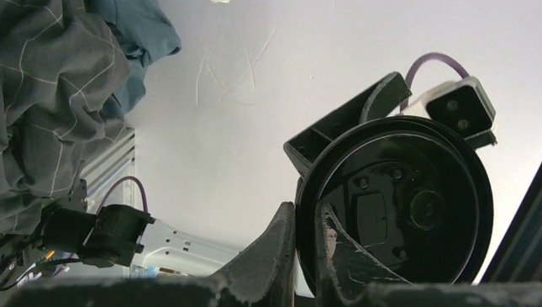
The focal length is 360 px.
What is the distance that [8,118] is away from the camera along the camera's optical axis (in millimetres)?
430

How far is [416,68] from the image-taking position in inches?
28.46

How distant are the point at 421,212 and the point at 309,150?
0.109m

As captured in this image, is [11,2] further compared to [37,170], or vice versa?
[37,170]

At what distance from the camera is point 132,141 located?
852 millimetres

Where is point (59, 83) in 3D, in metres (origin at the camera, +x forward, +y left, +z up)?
(0.452, 0.246, 0.082)

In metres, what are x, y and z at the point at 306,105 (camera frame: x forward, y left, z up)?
(0.786, -0.078, 0.104)

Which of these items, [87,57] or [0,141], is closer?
[0,141]

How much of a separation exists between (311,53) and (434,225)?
0.626 metres

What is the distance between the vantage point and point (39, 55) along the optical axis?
0.412 meters

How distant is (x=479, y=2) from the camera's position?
0.662 meters

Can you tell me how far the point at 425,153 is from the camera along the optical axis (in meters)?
0.153

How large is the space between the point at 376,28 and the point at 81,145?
0.553 m

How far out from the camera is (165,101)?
813 mm

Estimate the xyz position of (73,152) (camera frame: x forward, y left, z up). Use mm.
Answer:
(484, 247, 1)

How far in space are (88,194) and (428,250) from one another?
2.225ft

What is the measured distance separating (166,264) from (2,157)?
259 mm

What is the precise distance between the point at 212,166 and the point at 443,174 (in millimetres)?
746

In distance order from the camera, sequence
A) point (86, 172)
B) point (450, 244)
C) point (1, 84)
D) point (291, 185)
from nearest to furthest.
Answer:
point (450, 244) → point (1, 84) → point (86, 172) → point (291, 185)

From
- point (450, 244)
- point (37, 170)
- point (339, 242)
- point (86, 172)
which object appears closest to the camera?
point (339, 242)

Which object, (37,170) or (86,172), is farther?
(86,172)

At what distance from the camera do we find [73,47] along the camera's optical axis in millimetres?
437

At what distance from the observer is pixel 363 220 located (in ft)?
0.523
